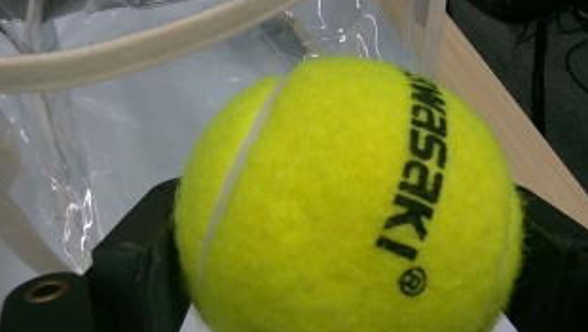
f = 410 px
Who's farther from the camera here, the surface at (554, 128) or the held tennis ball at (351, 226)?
surface at (554, 128)
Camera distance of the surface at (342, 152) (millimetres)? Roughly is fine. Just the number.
62
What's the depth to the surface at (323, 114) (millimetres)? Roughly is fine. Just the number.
66
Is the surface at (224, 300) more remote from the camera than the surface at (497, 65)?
no
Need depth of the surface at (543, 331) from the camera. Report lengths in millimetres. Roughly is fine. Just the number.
75
